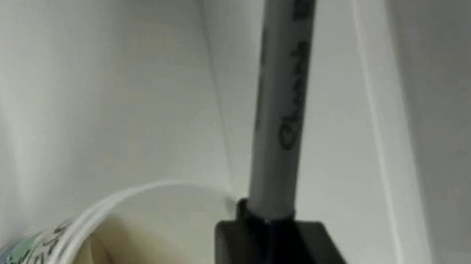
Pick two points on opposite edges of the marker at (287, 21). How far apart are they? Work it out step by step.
Actual size: about 1.1 cm
Edges: (263, 20), (314, 24)
Size in the image = sqrt((314 - 263)^2 + (24 - 20)^2) = 51 px
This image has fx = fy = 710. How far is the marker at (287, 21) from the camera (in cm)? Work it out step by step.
Depth = focal length * actual size / size in the image = 710 * 1.1 / 51 = 15.3 cm
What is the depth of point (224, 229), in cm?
16.3
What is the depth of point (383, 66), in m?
0.29
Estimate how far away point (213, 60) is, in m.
0.37
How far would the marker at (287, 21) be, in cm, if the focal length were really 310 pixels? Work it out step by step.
Depth = focal length * actual size / size in the image = 310 * 1.1 / 51 = 6.7 cm
